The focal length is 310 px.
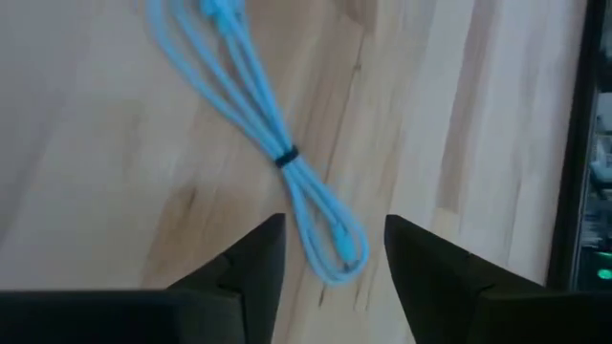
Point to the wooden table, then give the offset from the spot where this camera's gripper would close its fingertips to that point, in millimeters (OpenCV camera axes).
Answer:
(116,192), offset (-85, -11, 11)

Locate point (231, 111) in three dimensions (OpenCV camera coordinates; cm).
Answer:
(-3.5, -2.9, 14.5)

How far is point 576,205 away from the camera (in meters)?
0.346

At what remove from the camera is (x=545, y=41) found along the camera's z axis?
0.324 meters

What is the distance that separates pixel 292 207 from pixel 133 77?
0.091m

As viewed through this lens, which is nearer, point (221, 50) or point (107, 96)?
point (107, 96)

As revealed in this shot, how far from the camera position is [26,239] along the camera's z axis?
107mm

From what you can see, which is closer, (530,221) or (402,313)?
(402,313)

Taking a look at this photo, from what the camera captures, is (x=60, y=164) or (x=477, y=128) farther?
(x=477, y=128)

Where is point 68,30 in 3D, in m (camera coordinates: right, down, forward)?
(-0.086, -0.051, 0.112)

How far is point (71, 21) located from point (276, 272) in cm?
11.5

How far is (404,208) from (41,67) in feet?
0.647

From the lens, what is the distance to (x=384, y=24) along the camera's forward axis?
19.7 centimetres

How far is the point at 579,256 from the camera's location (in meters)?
0.337

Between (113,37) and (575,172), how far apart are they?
446 millimetres

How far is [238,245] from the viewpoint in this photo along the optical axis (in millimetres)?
81

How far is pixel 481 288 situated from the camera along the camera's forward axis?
0.060 m

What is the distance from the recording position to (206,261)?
140mm

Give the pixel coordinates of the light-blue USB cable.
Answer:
(278,154)
